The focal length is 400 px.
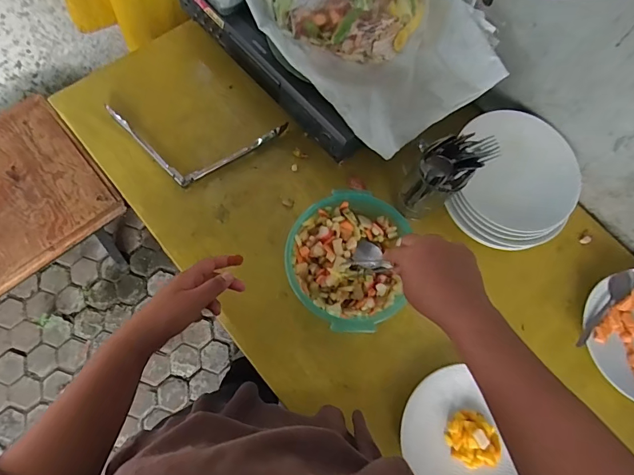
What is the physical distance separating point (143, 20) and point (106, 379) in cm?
90.6

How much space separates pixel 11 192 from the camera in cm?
87.5

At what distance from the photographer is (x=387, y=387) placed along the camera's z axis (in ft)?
1.927

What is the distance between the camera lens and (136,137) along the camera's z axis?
0.650 m

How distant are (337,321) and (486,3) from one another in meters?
0.526

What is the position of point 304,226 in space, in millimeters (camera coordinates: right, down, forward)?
(-20, -16, 598)

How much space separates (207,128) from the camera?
69.3 centimetres

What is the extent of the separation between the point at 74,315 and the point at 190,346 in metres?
0.403

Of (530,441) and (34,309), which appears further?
(34,309)

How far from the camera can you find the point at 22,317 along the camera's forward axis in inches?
50.10

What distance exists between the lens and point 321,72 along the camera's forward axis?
0.600 metres

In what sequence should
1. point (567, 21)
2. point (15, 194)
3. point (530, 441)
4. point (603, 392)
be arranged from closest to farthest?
point (530, 441) → point (567, 21) → point (603, 392) → point (15, 194)

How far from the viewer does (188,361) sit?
1.290 m

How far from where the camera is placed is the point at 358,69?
0.609 meters

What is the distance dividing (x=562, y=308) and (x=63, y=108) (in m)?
0.890

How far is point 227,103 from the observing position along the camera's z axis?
71.3 centimetres

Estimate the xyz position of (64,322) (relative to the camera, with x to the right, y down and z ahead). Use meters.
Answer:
(-0.840, 0.282, 1.287)

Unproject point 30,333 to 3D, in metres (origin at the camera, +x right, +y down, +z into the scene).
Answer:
(-0.940, 0.313, 1.260)

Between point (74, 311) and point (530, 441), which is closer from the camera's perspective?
point (530, 441)

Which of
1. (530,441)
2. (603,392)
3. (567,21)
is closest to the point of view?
(530,441)

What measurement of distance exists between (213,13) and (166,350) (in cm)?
104.3

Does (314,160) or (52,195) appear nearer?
(314,160)

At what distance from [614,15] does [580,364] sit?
0.475 m
